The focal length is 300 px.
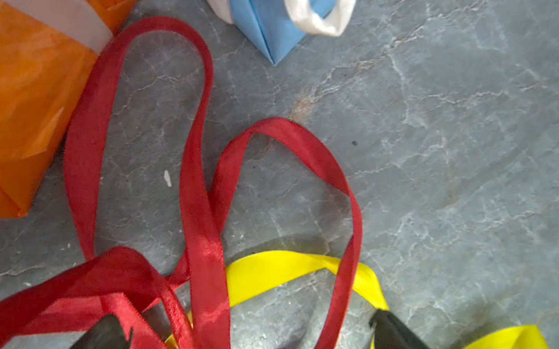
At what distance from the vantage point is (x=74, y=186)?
14.9 cm

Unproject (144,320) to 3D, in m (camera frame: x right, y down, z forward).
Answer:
(-0.071, 0.071, 0.153)

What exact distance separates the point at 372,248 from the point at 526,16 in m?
0.164

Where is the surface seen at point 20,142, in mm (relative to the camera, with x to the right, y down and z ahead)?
(-107, -12, 111)

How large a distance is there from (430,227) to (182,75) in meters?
0.165

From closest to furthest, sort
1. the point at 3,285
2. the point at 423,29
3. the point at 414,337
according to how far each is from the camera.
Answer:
1. the point at 414,337
2. the point at 3,285
3. the point at 423,29

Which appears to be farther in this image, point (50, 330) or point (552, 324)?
point (552, 324)

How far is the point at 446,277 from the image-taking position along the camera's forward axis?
0.186 m

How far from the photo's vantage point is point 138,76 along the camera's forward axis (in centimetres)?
15.9

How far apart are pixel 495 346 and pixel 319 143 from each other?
14.2 centimetres

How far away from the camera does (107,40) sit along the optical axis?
0.451 ft

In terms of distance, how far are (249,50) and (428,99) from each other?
110 mm

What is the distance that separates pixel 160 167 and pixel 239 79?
64 mm

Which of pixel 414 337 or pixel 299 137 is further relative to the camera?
pixel 299 137

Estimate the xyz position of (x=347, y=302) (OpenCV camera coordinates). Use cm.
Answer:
(3.3, 5.9, 15.7)

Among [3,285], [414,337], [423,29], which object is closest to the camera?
[414,337]

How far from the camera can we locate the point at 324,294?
0.174 m

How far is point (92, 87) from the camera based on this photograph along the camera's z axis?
0.149 meters

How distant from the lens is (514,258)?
19.2 cm

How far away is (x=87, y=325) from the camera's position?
5.92 inches

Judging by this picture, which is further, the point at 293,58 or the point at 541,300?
the point at 541,300

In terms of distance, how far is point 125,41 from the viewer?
154 mm
